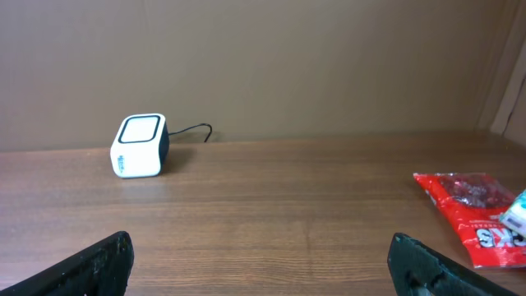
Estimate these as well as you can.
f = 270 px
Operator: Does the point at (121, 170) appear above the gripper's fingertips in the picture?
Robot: Yes.
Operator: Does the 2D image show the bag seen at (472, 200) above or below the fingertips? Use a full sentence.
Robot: The bag seen at (472, 200) appears above the fingertips in the 2D image.
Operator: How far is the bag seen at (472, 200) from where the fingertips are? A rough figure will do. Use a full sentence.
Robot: Right now, the bag seen at (472, 200) is 38 cm from the gripper tips.
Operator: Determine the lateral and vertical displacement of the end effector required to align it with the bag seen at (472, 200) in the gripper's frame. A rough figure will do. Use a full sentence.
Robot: The alignment correction needed for the bag seen at (472, 200) in the gripper's own frame is 28 cm to the right and 14 cm down.
